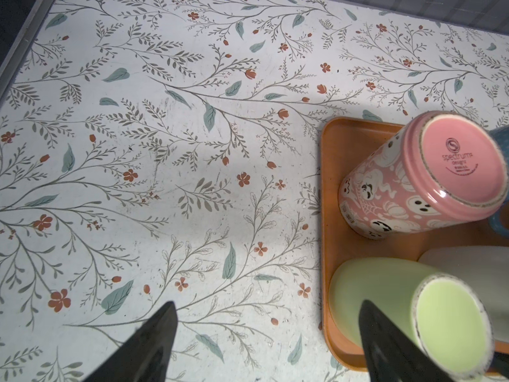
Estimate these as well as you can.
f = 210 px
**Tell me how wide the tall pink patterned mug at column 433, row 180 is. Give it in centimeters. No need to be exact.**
8 cm

